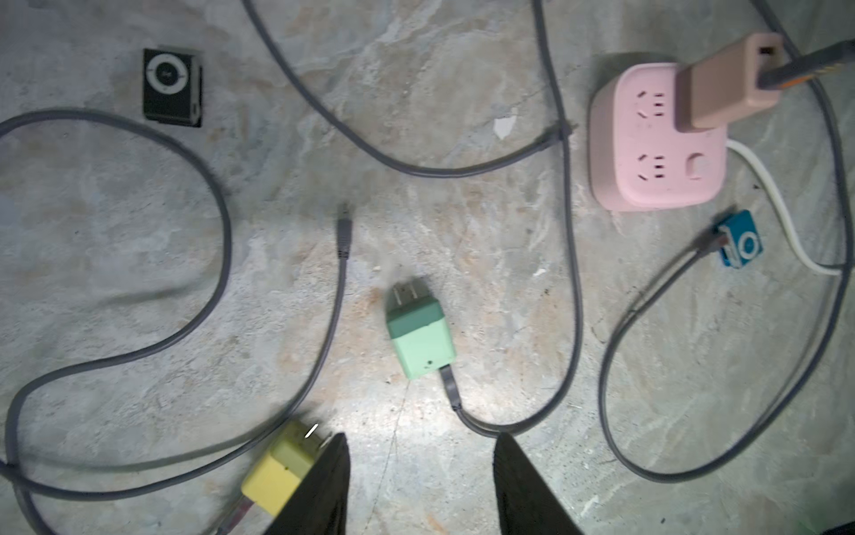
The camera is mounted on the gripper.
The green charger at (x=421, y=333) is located 11 centimetres from the end effector's fingertips.
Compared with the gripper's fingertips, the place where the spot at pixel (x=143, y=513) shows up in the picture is lower.
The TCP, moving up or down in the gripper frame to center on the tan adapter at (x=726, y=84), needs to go 10 centimetres up.
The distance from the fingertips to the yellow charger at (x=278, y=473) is 16 centimetres.
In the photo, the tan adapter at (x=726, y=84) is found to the right of the gripper.
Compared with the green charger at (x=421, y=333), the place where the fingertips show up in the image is lower.
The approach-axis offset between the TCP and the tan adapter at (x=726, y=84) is 16 centimetres.
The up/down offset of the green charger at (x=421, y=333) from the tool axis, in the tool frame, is 4 centimetres down.
